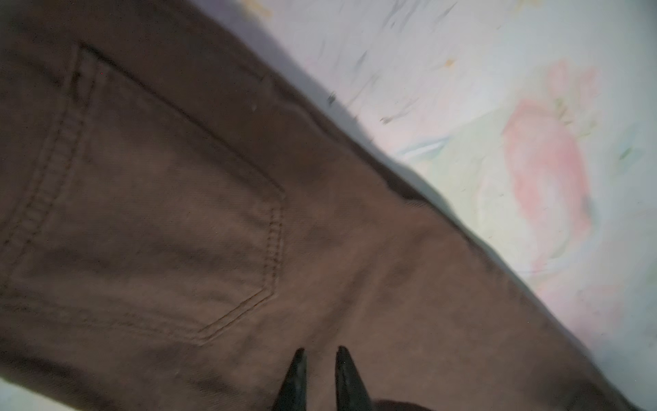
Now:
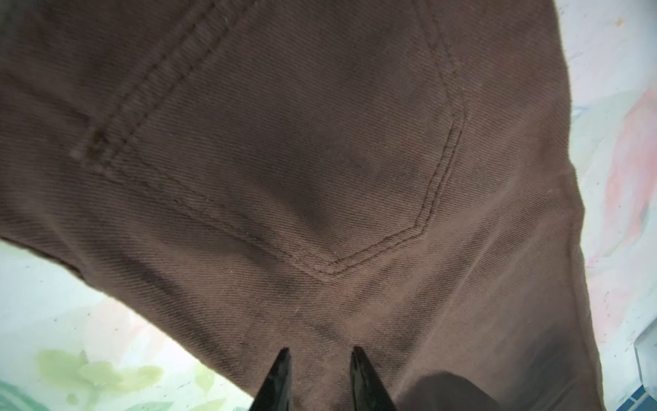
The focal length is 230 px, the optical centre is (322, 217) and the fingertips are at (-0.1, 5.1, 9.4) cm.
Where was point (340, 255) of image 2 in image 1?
[206, 323]
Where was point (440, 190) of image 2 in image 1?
[279, 257]
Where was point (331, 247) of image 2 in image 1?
[194, 319]
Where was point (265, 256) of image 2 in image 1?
[139, 336]
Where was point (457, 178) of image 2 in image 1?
[293, 243]
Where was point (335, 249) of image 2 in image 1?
[199, 319]
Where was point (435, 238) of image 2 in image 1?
[301, 290]
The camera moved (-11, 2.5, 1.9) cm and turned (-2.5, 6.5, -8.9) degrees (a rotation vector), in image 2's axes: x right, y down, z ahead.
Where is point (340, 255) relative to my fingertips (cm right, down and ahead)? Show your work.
Same point in image 1: (206, 323)
Lens distortion: small
Corrected for the turn = (206, 323) rotated by (2.5, -6.5, 8.9) degrees = (158, 296)
Disparity in x = 158 − 340 = -182 px
Pixels from centre = 158 − 322 = -164 px
Depth = (focal length × move right − pixels from centre × move ahead) ÷ disparity = (230 × (-11) − (-164) × 1.9) ÷ (-182) = (-2530 − (-311.6)) ÷ (-182) = -2218.4 ÷ (-182) = 12.2 cm
Right of the camera = (x − centre x) × depth ÷ focal length = (340 − 322) × 12.2 ÷ 230 = 1.0 cm
Down from the camera = (y − centre y) × depth ÷ focal length = (255 − 217) × 12.2 ÷ 230 = 2.0 cm
Offset = (right, down, depth) − fingertips = (1.0, 2.0, 12.2) − (-0.1, 5.1, 9.4) = (1.1, -3.1, 2.8) cm
Between the fingers? no
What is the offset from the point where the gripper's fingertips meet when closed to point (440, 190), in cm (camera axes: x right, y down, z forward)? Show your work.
Same point in image 1: (279, 257)
Lens distortion: small
Corrected for the turn = (279, 257) rotated by (2.5, -6.5, 8.9) degrees = (247, 238)
Disparity in x = 247 − 440 = -193 px
Pixels from centre = 247 − 322 = -75 px
Depth = (focal length × move right − pixels from centre × move ahead) ÷ disparity = (230 × (-11) − (-75) × 1.9) ÷ (-193) = (-2530 − (-142.5)) ÷ (-193) = -2387.5 ÷ (-193) = 12.4 cm
Right of the camera = (x − centre x) × depth ÷ focal length = (440 − 322) × 12.4 ÷ 230 = 6.4 cm
Down from the camera = (y − centre y) × depth ÷ focal length = (190 − 217) × 12.4 ÷ 230 = -1.5 cm
Offset = (right, down, depth) − fingertips = (6.4, -1.5, 12.4) − (-0.1, 5.1, 9.4) = (6.5, -6.6, 3.0) cm
Between the fingers? no
